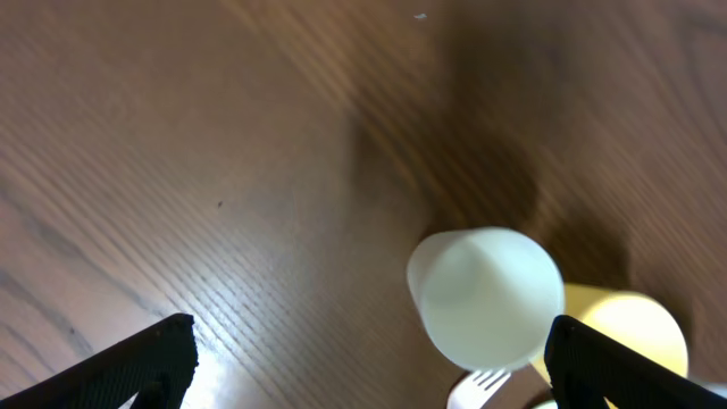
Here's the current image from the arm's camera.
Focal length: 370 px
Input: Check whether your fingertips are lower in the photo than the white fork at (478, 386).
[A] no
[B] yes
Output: A
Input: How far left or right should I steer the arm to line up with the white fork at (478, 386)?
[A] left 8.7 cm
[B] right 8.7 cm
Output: B
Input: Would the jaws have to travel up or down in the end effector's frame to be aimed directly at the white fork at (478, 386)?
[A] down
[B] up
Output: A
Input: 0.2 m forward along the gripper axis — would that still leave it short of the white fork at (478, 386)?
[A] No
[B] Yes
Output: A
